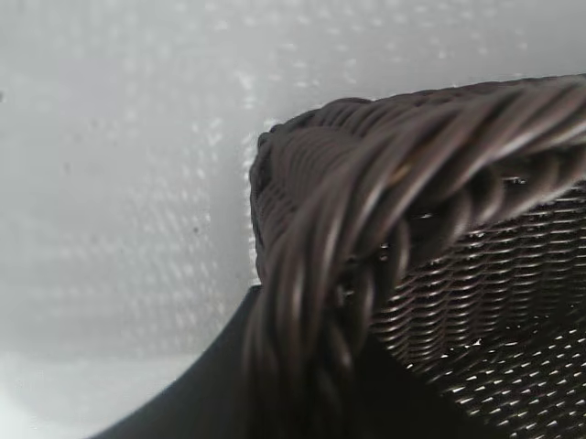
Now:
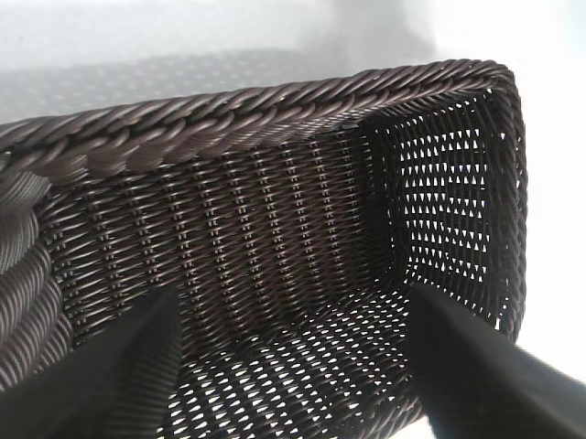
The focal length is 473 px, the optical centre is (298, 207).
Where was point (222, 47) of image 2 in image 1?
out of view
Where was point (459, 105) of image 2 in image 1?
out of view
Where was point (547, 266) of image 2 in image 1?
out of view
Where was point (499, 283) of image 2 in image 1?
out of view
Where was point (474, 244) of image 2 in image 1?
out of view
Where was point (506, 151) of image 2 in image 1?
out of view
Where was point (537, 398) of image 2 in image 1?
on the gripper
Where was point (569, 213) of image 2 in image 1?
out of view
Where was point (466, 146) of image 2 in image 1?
out of view
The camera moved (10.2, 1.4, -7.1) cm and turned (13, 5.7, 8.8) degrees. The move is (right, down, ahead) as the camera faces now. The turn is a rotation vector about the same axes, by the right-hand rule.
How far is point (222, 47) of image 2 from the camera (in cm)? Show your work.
Match in image 1: out of view, so can't triangulate
Depth by eye ≈ 27.4 cm
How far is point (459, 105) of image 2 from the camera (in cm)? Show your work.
Match in image 1: out of view, so can't triangulate
Depth by eye ≈ 27.0 cm
